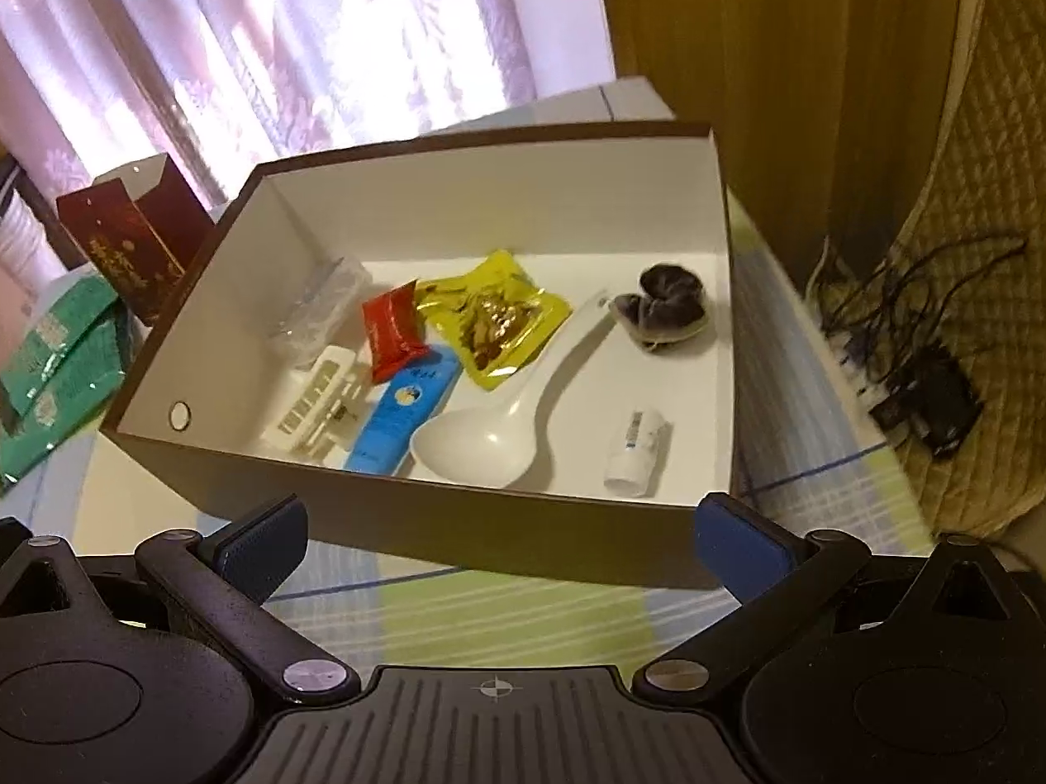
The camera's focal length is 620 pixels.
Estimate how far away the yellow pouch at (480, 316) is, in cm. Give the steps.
True span ≈ 7.1 cm
Opposite edges: (448, 342), (529, 278)
Span in pixels = √((529 − 448)² + (342 − 278)²) = 103 px
Distance from the camera = focal length × true span ÷ span in pixels = 620 × 7.1 ÷ 103 = 42.7 cm
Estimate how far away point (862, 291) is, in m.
0.752
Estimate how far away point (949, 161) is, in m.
0.600
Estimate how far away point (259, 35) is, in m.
1.238
